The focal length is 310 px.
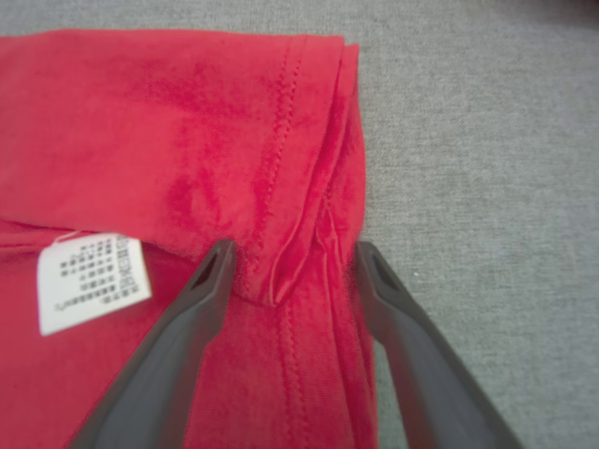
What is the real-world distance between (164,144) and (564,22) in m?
0.176

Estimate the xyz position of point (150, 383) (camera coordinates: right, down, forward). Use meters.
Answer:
(-0.029, 0.031, 0.059)

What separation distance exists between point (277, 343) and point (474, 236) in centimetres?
7.3

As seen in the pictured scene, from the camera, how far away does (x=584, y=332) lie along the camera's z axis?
9.7cm

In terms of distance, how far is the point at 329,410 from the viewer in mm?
88

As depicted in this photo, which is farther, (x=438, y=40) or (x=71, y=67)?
(x=438, y=40)

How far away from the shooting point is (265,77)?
10.3 centimetres

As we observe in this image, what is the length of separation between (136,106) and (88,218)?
0.142 feet

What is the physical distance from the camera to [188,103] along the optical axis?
0.348 feet

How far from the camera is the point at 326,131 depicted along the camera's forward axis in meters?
0.104

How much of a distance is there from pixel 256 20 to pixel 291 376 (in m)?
0.139

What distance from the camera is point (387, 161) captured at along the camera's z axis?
0.111 metres

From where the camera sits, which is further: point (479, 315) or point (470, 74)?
point (470, 74)

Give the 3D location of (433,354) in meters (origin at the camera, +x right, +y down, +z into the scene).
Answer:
(0.029, 0.028, 0.067)

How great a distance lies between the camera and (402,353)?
0.230 feet

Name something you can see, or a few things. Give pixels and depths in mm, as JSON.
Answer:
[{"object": "garment", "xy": [102, 124], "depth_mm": 103}, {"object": "white label", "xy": [92, 280], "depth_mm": 75}]

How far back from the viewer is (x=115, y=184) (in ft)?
0.319

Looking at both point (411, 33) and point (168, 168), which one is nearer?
point (168, 168)
